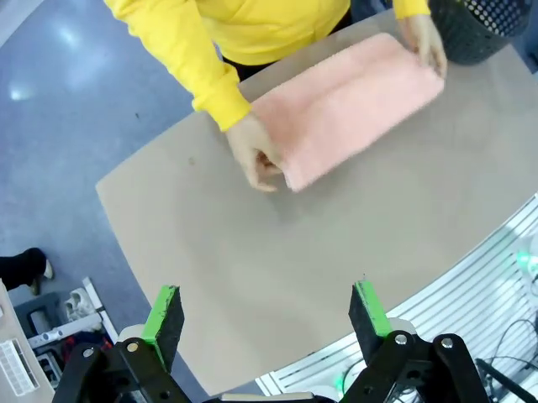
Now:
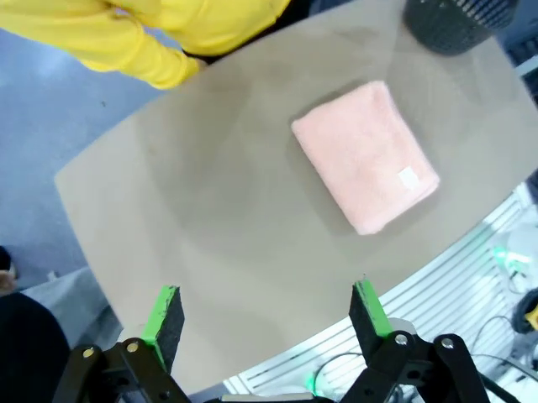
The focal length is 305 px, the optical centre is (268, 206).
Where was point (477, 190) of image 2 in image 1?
[498, 195]
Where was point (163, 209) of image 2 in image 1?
[202, 215]
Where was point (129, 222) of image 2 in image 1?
[169, 227]
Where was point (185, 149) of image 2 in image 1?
[222, 160]
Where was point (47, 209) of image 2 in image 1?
[83, 217]
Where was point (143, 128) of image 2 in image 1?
[182, 140]
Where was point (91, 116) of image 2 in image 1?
[126, 127]
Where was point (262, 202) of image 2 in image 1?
[295, 209]
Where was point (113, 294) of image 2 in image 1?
[153, 295]
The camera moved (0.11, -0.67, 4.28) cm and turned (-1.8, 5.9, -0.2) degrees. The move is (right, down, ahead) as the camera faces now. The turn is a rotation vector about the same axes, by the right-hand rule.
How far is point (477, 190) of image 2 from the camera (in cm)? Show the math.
Same point in image 1: (498, 195)
Lens distortion: too large to triangulate
Depth ≈ 58.5 cm
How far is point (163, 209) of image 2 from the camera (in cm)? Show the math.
Same point in image 1: (202, 215)
Lens distortion: small
Corrected for the turn = (202, 215) rotated by (1.8, -5.9, 0.2) degrees = (168, 205)
Disparity in x = 168 - 163 = 5 px, too small to triangulate
Depth ≈ 59.5 cm
